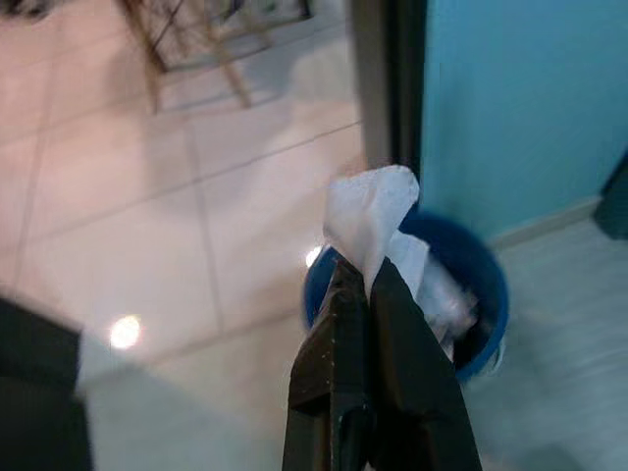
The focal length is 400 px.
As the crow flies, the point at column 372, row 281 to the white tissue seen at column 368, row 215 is 2 cm.
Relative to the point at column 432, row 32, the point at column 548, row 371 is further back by 35 cm.
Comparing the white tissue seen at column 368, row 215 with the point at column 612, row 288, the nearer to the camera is the white tissue seen at column 368, row 215.
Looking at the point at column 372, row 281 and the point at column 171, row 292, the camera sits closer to the point at column 372, row 281.
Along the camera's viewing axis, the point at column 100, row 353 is 90 cm out.
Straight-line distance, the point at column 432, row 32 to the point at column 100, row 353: 91 cm.
